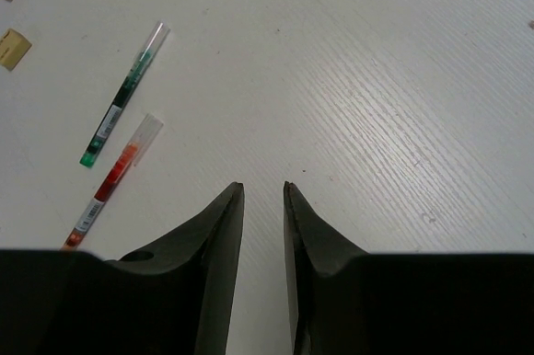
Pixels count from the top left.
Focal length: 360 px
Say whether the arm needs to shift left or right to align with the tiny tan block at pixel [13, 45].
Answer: left
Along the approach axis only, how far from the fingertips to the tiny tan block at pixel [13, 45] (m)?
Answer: 0.212 m
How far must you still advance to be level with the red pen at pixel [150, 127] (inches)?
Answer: 5.0 in
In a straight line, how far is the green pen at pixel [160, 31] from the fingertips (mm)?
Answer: 234 mm
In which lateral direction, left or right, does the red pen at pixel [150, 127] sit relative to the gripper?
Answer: left
